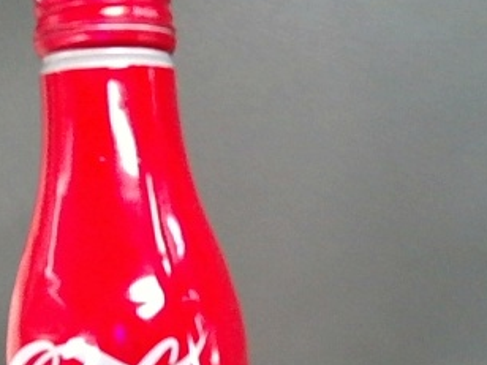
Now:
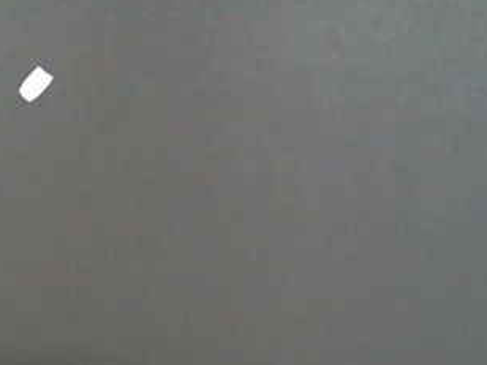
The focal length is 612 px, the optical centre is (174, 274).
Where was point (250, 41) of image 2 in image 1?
[386, 110]
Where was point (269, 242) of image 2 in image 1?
out of view
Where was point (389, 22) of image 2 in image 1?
out of view
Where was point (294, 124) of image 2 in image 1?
[479, 189]
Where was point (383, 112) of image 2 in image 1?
out of view
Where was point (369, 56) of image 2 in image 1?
out of view
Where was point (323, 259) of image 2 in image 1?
out of view
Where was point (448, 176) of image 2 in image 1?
out of view
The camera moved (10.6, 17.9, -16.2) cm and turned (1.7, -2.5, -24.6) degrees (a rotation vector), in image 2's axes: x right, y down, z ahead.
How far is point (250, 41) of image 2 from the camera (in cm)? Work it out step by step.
In image 1: (386, 110)
Lens distortion: small
With the camera's turn undone = (386, 110) rotated by (-1.7, 2.5, 24.6) degrees = (461, 236)
Shift in x = 461 - 250 = 211 px
Pixels from centre = 461 - 174 = 287 px
Depth = (focal length * move right - pixels from centre * move ahead) / shift = (612 * 10.6 - 287 * (-16.2)) / 211 = (6487.2 - (-4649.4)) / 211 = 11136.6 / 211 = 52.8 cm
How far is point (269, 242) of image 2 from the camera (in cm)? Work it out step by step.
In image 1: out of view, so can't triangulate
Estimated depth ≈ 55.8 cm
